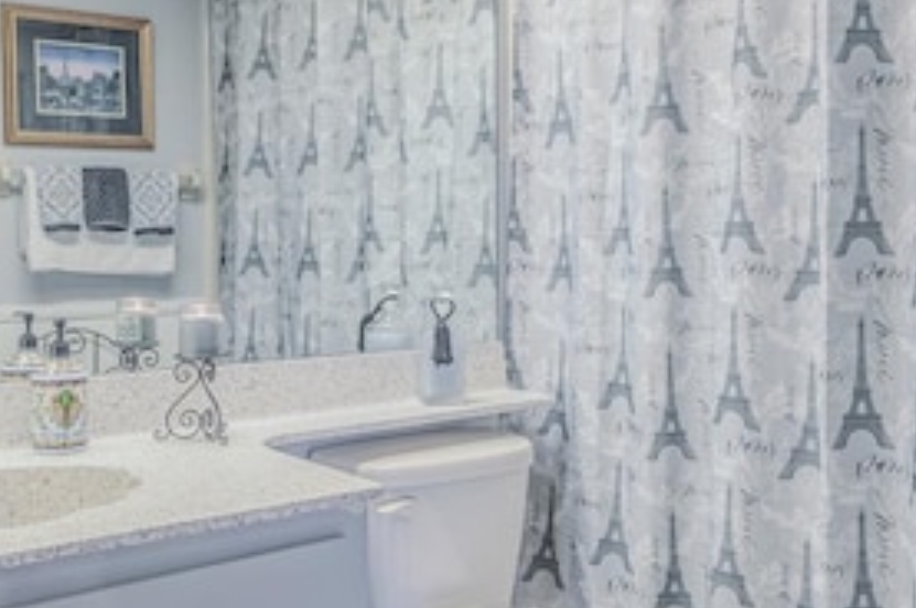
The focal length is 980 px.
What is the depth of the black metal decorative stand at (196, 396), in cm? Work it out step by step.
Edge pixels: (195, 359), (195, 442)
True span ≈ 14.6 cm
Apparent span = 442 − 359 = 83 px
Depth = focal length × true span / apparent span = 980 × 14.6 / 83 = 172.4 cm
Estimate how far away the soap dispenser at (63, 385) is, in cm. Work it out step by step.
Edge pixels: (60, 317), (60, 450)
True span ≈ 21.2 cm
Apparent span = 450 − 317 = 133 px
Depth = focal length × true span / apparent span = 980 × 21.2 / 133 = 156.2 cm
